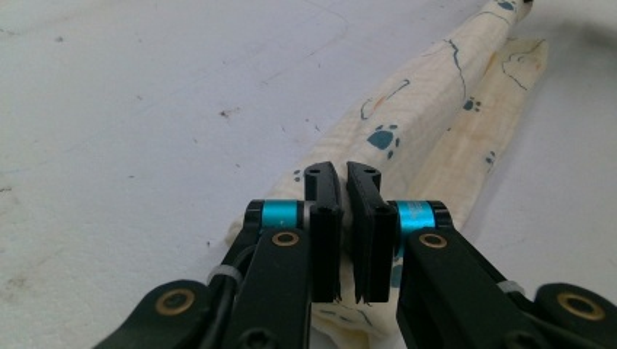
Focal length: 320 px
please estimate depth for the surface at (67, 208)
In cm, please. 15.0
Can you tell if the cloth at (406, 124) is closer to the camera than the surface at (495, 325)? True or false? False.
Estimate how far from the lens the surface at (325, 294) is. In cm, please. 8.1
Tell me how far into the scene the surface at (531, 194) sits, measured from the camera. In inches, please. 7.0
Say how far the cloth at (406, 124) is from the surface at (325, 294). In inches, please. 3.6
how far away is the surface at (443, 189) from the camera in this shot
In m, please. 0.170
